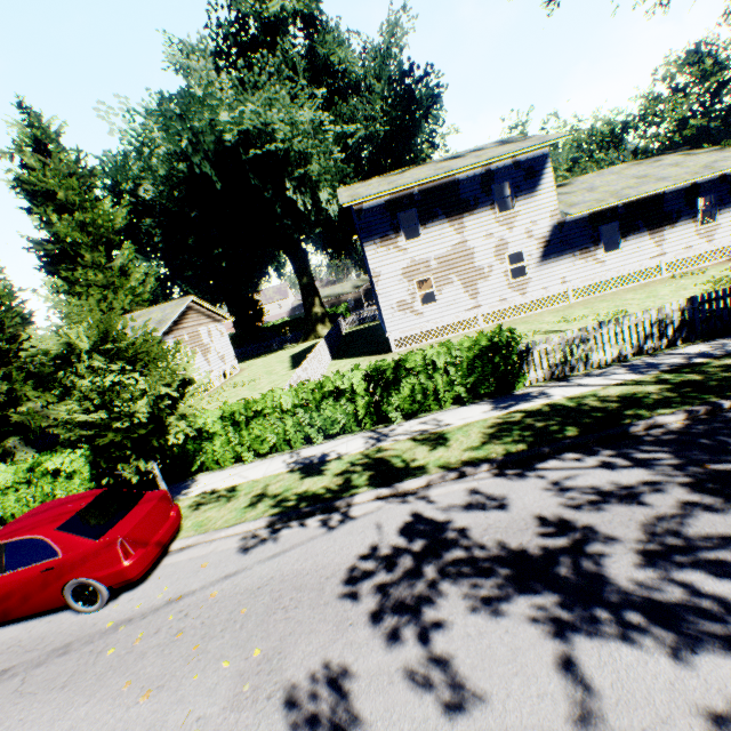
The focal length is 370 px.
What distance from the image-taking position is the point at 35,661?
5547 mm

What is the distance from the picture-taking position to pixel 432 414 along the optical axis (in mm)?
10281

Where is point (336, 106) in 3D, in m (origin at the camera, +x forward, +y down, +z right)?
(34.16, -24.18, -2.72)

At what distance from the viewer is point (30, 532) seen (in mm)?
6305

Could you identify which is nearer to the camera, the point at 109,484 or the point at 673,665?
the point at 673,665

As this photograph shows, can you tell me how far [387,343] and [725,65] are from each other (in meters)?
108

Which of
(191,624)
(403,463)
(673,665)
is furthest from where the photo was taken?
(403,463)

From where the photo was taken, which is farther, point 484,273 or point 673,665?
point 484,273

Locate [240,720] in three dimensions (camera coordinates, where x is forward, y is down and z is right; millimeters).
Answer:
(3896, 3781, -1333)

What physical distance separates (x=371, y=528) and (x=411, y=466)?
1.80 meters

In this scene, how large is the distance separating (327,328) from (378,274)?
67.3 ft

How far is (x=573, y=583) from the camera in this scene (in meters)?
4.33

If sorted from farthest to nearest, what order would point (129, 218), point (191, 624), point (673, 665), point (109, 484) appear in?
point (129, 218), point (109, 484), point (191, 624), point (673, 665)

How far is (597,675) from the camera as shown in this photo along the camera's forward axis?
338cm

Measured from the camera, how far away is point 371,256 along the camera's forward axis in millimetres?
19469

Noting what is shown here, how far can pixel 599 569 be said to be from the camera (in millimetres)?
4410

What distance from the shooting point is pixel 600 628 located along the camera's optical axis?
3.77 meters

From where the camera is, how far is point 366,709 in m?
3.65

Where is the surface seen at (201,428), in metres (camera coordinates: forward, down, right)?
(10.45, 1.81, -4.68)

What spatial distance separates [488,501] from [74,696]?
6.36 meters

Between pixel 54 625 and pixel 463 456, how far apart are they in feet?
25.9

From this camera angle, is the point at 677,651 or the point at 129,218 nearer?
the point at 677,651

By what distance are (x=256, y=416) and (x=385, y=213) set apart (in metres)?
13.0
